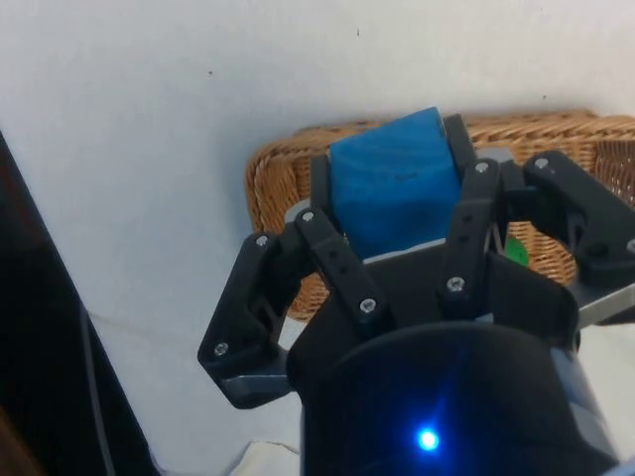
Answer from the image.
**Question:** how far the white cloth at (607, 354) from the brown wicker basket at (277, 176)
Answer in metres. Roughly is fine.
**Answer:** 0.41m

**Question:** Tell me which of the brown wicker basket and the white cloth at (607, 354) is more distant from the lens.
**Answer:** the white cloth

